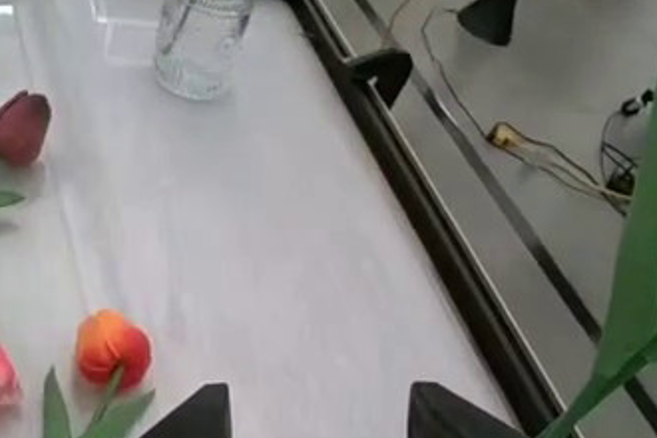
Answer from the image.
Horizontally, the orange tulip at (112, 349) falls on this side of the gripper in the photo: left
Best lateral move for the gripper to line up with the red tulip at (14, 130): left.
In image terms, the vertical direction the orange tulip at (112, 349) must move to reach the red tulip at (14, 130) is up.
